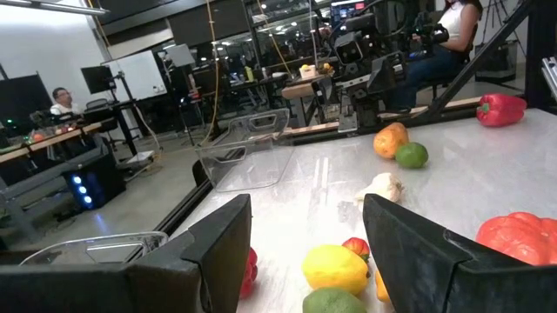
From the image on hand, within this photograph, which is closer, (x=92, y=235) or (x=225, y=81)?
(x=92, y=235)

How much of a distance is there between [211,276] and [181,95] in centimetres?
491.1

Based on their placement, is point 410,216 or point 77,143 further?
point 77,143

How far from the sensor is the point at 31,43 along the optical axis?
397.0 centimetres

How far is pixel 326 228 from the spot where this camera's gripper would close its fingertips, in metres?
0.313

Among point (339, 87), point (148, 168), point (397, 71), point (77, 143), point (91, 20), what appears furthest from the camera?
point (91, 20)

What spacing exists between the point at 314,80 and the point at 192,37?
4672 millimetres

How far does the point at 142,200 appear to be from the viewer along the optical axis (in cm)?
297.3

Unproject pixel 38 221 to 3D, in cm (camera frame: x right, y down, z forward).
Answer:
(-253.8, 65.1, 291.0)

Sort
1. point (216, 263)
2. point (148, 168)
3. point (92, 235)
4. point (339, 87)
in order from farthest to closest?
point (148, 168)
point (92, 235)
point (339, 87)
point (216, 263)

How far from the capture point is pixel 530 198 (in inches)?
14.19

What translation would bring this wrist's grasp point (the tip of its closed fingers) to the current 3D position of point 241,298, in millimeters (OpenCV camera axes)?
(-55, 140, 209)

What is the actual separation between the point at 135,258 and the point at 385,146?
1.491 ft

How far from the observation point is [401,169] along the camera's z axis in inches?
20.41

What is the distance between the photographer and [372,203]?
99mm

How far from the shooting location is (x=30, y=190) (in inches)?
107.61

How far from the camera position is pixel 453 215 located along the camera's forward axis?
0.365 metres

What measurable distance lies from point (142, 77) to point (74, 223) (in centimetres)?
250.1

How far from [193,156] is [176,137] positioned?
4.499 ft

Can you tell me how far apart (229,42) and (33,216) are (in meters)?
3.397

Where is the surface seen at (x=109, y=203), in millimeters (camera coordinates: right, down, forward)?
(-1924, 501, 3120)

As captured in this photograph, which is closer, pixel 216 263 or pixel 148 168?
pixel 216 263

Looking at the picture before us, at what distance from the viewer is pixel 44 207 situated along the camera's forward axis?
2.864 meters

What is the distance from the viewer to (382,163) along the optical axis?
21.91 inches

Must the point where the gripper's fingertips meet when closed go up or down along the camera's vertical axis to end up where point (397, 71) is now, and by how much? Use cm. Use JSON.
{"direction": "up", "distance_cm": 18.0}

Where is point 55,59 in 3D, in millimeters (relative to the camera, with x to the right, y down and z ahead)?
(-3450, -1520, 4244)

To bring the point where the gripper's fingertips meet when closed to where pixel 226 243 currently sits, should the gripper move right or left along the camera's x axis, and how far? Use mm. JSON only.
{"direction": "left", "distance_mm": 24}
